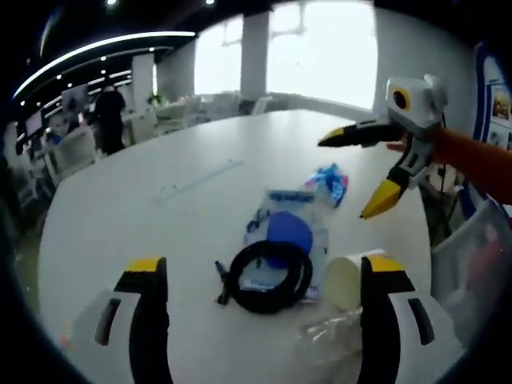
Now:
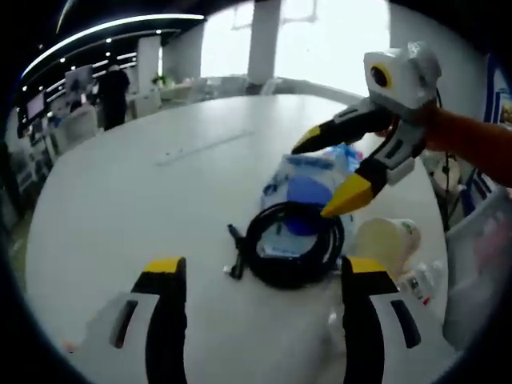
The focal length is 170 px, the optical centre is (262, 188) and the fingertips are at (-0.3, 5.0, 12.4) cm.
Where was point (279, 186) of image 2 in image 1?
[261, 222]
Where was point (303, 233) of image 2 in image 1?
[278, 267]
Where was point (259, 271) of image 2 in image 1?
[241, 300]
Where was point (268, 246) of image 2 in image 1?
[247, 280]
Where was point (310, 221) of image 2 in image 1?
[284, 257]
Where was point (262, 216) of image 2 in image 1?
[243, 254]
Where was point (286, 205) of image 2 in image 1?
[265, 243]
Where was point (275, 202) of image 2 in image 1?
[256, 240]
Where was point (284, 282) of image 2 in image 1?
[263, 308]
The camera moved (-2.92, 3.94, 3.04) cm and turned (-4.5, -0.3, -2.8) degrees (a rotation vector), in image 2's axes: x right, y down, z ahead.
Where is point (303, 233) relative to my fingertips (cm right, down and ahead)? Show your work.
Same point in image 1: (278, 267)
Lens distortion: small
Without the rotation = (278, 267) rotated by (4.5, 0.3, 2.8) degrees = (275, 252)
Disparity in x = 275 - 303 = -28 px
Pixels from centre = 275 - 262 = 13 px
Depth = (focal length * move right - pixels from centre * move ahead) / disparity = (170 * (-2.92) - 13 * 3.04) / (-28) = (-496.4 - 39.52) / (-28) = -535.92 / (-28) = 19.1 cm
Right of the camera: about 4.8 cm
Down from the camera: about 5.3 cm
Offset = (right, down, depth) - fingertips = (4.8, 5.3, 19.1) - (-0.3, 5.0, 12.4) = (5.1, 0.3, 6.7) cm
Is that point where the fingertips would close? no
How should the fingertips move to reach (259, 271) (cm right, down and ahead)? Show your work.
Same point in image 1: (241, 300)
Lens distortion: too large to triangulate
Depth by eye: about 14.5 cm
Right of the camera: about -0.3 cm
Down from the camera: about 7.8 cm
Offset = (right, down, depth) - fingertips = (-0.3, 7.8, 14.5) - (-0.3, 5.0, 12.4) = (0.0, 2.8, 2.1) cm
Is that point where the fingertips would close? no
